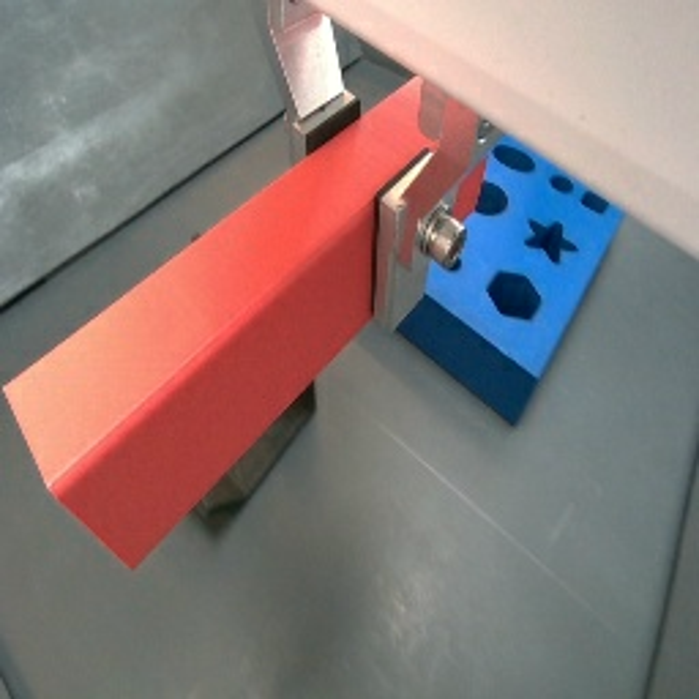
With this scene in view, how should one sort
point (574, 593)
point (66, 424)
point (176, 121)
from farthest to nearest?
point (176, 121), point (574, 593), point (66, 424)

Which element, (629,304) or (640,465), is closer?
(640,465)

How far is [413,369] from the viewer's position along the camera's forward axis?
364 millimetres

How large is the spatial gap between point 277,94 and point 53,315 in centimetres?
33.6

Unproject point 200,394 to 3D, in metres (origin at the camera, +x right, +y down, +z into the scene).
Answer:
(-0.035, 0.008, 0.106)

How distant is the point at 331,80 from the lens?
14.6 cm

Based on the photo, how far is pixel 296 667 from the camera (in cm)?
25.5

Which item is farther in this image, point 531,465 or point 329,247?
point 531,465

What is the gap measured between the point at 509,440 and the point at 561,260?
0.13 meters

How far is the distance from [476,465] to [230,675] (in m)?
0.20

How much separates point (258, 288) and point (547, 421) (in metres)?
0.30

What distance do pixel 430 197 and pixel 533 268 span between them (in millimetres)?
264

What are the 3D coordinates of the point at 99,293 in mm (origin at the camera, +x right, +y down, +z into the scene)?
(-229, -40, 401)

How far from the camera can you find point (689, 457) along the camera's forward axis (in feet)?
1.07

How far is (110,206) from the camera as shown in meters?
0.44

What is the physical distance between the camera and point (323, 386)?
1.165 ft

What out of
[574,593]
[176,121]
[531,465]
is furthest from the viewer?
[176,121]

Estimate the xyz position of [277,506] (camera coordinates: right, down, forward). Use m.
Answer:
(-0.046, 0.084, 0.304)

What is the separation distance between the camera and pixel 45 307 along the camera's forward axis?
0.39 m

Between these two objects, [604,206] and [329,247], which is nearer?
[329,247]

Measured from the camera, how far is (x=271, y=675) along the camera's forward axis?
25.3 cm

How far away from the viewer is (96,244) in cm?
43.4

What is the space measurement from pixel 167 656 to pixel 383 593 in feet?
0.45
